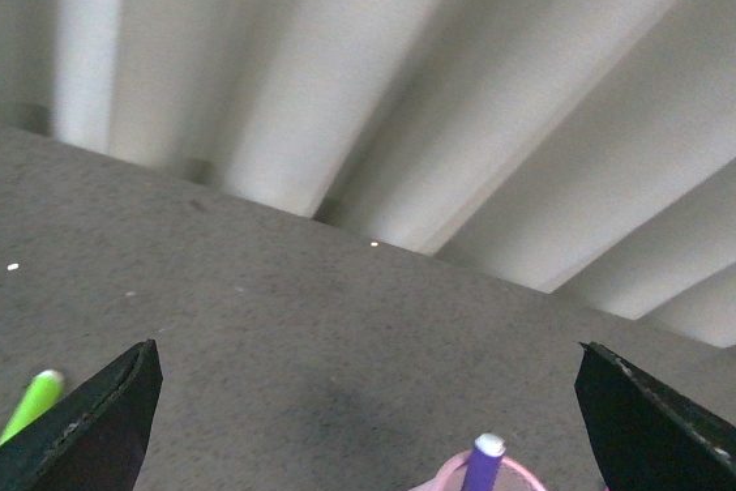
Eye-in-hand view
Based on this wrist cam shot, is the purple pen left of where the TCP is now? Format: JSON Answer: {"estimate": false}
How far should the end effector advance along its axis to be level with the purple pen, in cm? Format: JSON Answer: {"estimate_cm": 9.7}
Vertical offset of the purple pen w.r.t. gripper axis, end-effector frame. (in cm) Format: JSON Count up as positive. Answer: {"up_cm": -14.5}
